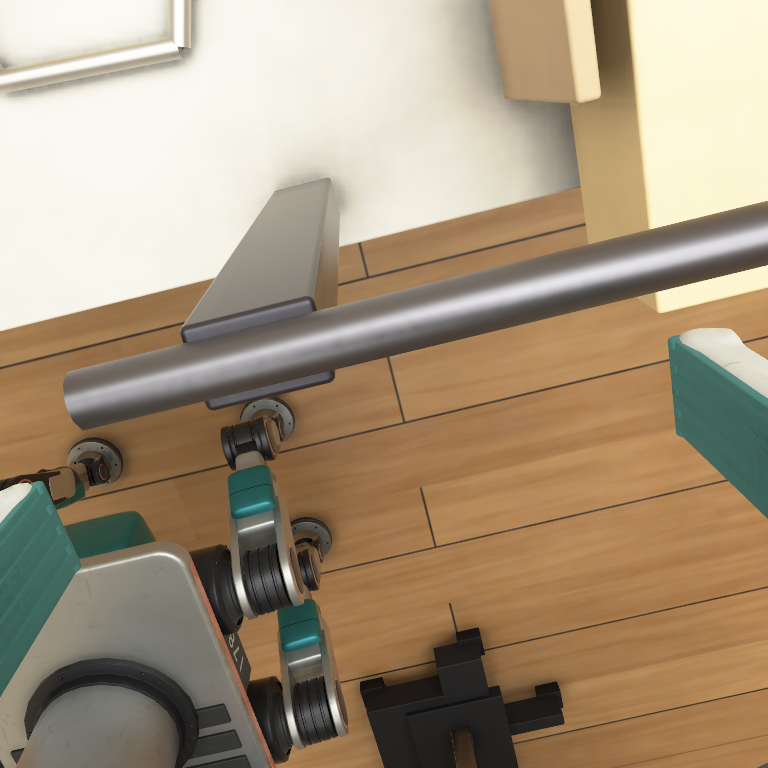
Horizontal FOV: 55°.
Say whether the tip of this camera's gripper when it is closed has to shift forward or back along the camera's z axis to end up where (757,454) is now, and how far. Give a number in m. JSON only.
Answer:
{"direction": "back", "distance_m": 0.039}

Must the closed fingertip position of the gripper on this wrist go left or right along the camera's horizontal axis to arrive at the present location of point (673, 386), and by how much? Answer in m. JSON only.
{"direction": "right", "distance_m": 0.070}

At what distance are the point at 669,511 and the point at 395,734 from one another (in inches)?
28.44

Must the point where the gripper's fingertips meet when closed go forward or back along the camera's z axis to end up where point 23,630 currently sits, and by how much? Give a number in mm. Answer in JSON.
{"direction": "back", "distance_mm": 22}

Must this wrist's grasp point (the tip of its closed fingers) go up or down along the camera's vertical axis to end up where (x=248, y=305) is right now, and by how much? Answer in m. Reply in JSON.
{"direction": "up", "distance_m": 0.036}

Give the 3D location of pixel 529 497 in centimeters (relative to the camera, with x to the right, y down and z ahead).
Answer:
(28.1, 22.0, 142.7)

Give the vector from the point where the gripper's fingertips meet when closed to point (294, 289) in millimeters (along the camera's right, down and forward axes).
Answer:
(-18, -41, 21)

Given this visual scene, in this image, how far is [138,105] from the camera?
0.413 meters

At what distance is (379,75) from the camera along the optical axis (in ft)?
1.357

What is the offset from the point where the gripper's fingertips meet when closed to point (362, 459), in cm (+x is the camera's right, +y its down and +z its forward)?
(-3.5, 12.5, 120.6)

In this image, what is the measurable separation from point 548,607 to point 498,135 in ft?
4.214

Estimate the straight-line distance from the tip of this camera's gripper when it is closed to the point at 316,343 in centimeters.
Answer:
2.9

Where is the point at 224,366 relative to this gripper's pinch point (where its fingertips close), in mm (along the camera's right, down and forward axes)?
(-34, -21, 8)

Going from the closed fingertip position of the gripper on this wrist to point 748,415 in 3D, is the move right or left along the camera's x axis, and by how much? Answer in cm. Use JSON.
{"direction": "right", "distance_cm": 7.0}

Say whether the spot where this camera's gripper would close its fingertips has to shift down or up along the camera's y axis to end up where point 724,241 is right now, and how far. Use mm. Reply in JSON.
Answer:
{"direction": "up", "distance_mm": 50}

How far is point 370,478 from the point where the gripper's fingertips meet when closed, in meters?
1.233

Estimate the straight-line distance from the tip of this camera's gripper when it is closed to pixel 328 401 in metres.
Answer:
1.163

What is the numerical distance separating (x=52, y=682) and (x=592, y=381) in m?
0.972

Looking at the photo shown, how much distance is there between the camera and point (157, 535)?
1416mm

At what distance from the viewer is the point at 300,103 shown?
41.7 cm
